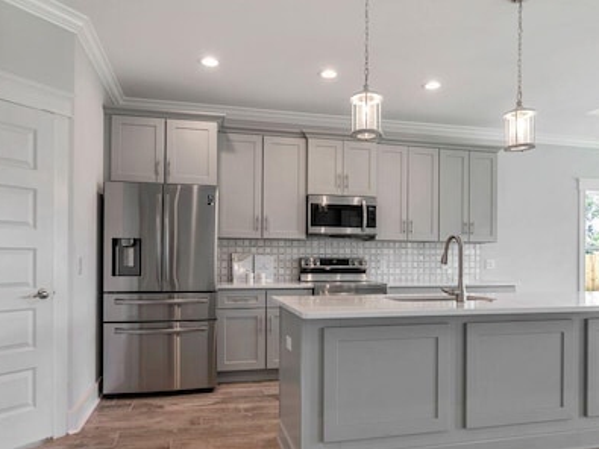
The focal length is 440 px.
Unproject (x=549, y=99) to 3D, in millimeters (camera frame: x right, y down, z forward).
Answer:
(2430, -1198, 4398)

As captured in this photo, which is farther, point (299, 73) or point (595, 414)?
point (299, 73)

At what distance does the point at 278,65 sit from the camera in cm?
369

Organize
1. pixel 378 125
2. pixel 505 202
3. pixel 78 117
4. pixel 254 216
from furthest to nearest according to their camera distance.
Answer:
pixel 505 202, pixel 254 216, pixel 78 117, pixel 378 125

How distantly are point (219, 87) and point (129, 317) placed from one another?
2.17 metres

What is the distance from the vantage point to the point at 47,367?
2.67 meters

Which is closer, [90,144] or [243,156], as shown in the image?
[90,144]

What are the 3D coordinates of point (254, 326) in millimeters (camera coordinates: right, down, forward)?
(-428, 970, 4091)

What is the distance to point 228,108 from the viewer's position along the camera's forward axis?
464cm

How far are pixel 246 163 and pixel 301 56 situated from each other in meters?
1.32

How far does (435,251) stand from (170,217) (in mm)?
3082

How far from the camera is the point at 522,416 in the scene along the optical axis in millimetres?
2422

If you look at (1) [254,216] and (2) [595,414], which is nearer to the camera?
(2) [595,414]

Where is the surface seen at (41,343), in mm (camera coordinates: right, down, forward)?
(-1571, 731, 2661)

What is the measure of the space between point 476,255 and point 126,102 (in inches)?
166

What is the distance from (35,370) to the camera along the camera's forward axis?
263 centimetres

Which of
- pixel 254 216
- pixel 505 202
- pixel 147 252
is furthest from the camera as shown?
pixel 505 202

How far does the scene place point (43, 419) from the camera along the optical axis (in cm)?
263

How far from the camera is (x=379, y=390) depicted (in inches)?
87.6

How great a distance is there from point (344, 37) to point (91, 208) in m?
2.29

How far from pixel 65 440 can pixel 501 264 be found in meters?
4.83

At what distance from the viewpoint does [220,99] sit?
443 cm

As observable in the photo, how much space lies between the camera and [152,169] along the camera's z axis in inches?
160
